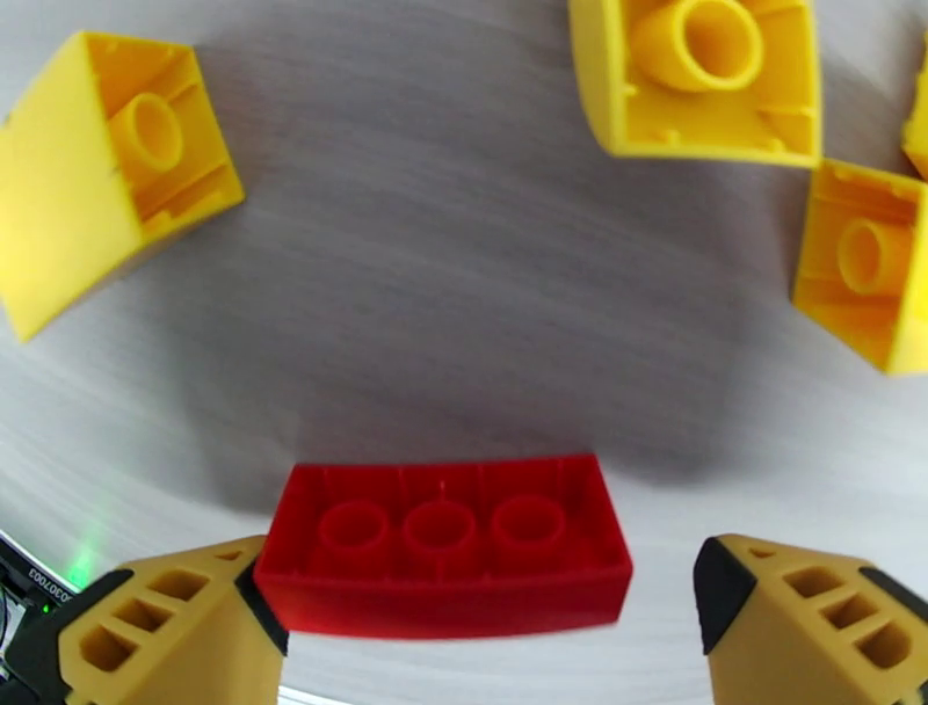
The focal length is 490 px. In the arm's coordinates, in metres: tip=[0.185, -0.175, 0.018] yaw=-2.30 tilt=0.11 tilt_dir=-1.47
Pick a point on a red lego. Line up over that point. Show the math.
Red lego: pixel (465, 549)
Going straight down, the gripper lands at: (490, 582)
Error right in the image ≈ -0.005 m
Error up in the image ≈ 0.019 m
Image right, in the arm's axes = (cos(yaw), sin(yaw)) = (cos(-2.30), sin(-2.30)) = (-0.666, -0.746)
Image up, in the arm's axes = (-sin(yaw), cos(yaw)) = (0.746, -0.666)
Move = error right · image right + error up · image up = -0.005 · (-0.666, -0.746) + 0.019 · (0.746, -0.666) = (0.018, -0.009) m
Target = tip + move = (0.185, -0.175) + (0.018, -0.009) = (0.203, -0.184) m
Distance to move = √(0.018² + (-0.009)²) = 0.02012 m
Lined up before the move (within 0.02 m)? 0.02012 ≥ 0.02, so no
